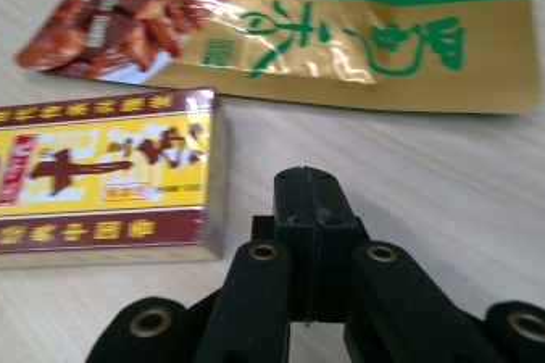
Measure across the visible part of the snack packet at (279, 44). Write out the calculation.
Real size ~ 22.8 cm
Edges: (28, 44), (534, 44)
Size in the image = 534 - 28 = 506 px
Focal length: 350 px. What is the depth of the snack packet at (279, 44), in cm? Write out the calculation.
Depth = focal length * real size / size in the image = 350 * 22.8 / 506 = 15.8 cm
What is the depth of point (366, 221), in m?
0.12
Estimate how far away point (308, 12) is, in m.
0.16
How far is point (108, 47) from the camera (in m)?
0.17
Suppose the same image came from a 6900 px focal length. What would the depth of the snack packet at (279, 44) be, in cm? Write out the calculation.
Depth = focal length * real size / size in the image = 6900 * 22.8 / 506 = 310.9 cm
